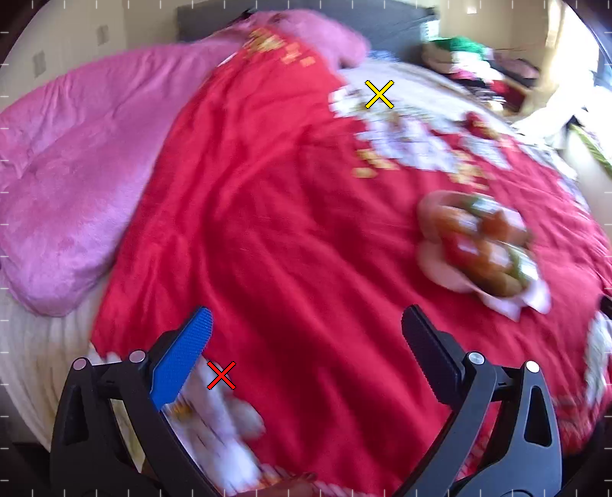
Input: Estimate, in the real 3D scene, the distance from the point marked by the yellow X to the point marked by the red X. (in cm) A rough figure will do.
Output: 66
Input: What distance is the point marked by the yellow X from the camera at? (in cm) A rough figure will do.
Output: 51
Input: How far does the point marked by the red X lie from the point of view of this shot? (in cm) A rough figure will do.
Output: 12
